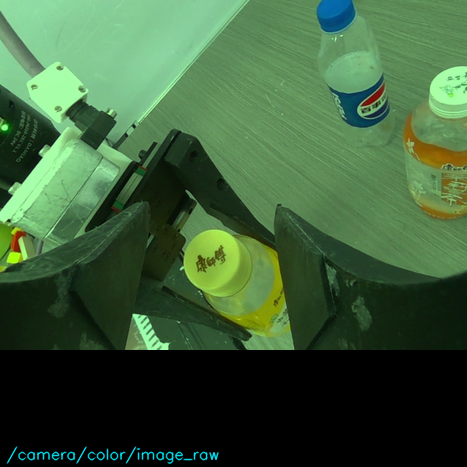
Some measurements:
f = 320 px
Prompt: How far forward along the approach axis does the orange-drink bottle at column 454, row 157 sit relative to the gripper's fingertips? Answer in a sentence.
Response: The approach-axis offset between the TCP and the orange-drink bottle at column 454, row 157 is 0.079 metres.

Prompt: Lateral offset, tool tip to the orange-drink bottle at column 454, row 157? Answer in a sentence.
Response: Measured left/right from the fingertips, the orange-drink bottle at column 454, row 157 sits 0.182 metres to the right.

